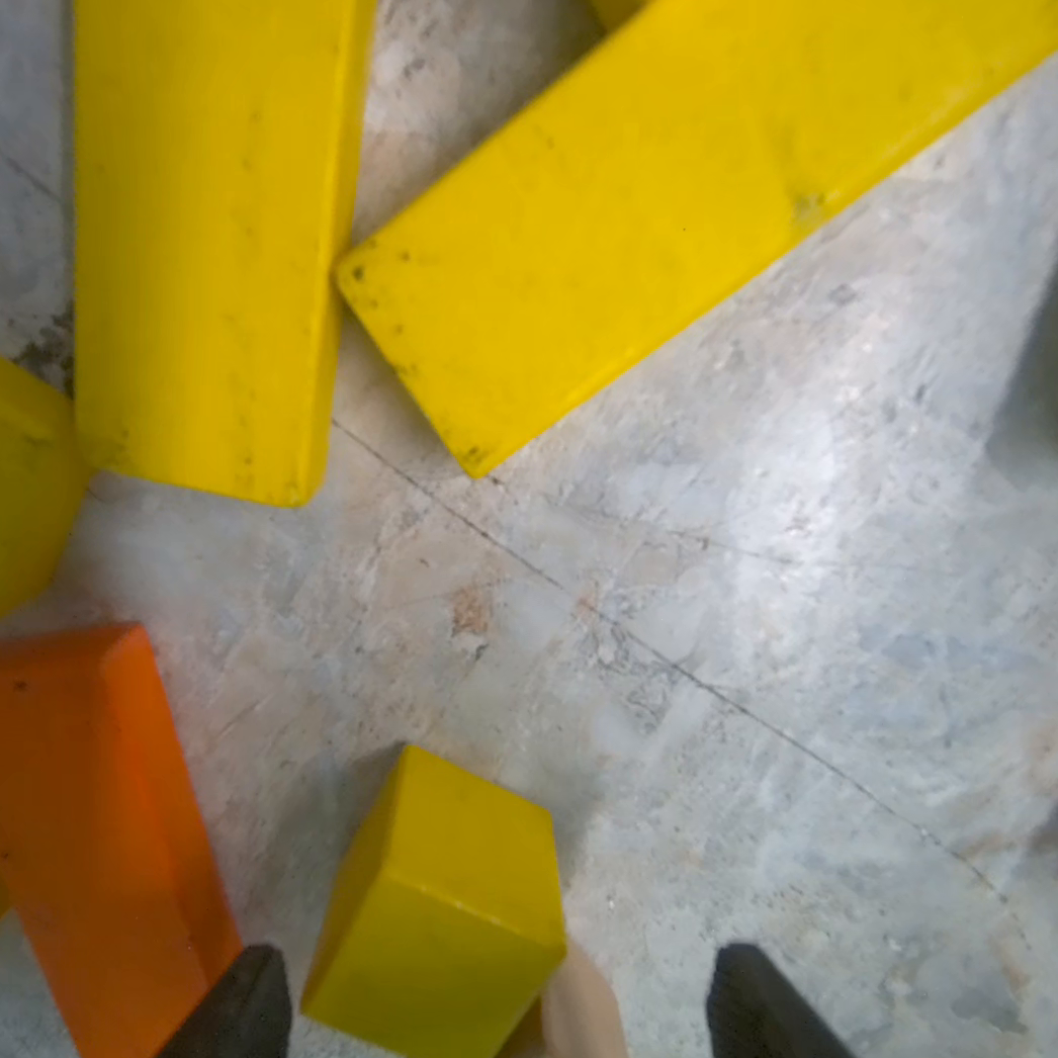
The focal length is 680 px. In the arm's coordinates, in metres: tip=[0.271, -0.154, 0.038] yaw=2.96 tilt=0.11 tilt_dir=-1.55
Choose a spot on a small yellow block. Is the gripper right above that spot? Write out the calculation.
Small yellow block: pixel (442, 909)
Where the gripper would land: (499, 961)
Offset right in the picture ~ -0.008 m
Offset up in the picture ~ 0.009 m
Picture right, in the arm's axes = (cos(yaw), sin(yaw)) = (cos(2.96), sin(2.96)) = (-0.984, 0.181)
Picture up, in the arm's axes = (-sin(yaw), cos(yaw)) = (-0.181, -0.984)
Move = offset right * picture right + offset up * picture up = -0.008 * (-0.984, 0.181) + 0.009 * (-0.181, -0.984) = (0.006, -0.010) m
Goal = tip + move = (0.271, -0.154) + (0.006, -0.010) = (0.277, -0.164) m
Length of the move = sqrt(0.006**2 + (-0.010)**2) = 0.012 m
Lined up (within 0.02 m)? 0.012 < 0.02, so yes
